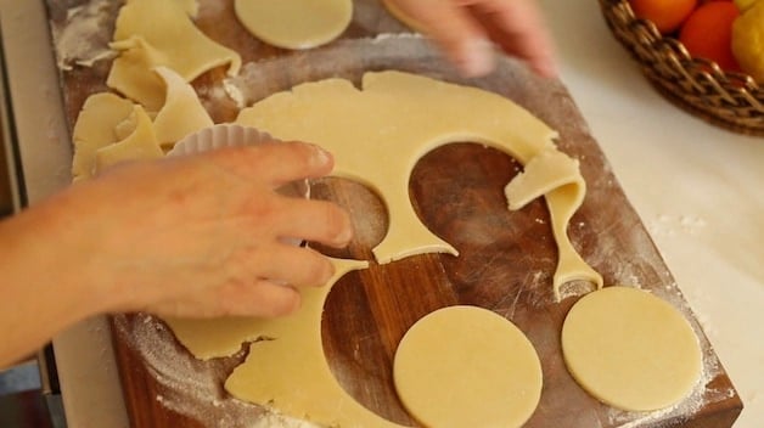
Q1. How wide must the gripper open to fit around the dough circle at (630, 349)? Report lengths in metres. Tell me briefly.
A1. The physical width of the dough circle at (630, 349) comes out to 0.087 m.

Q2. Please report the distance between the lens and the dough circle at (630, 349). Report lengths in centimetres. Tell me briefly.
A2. From where the picture was taken, the dough circle at (630, 349) is about 88.7 cm away.

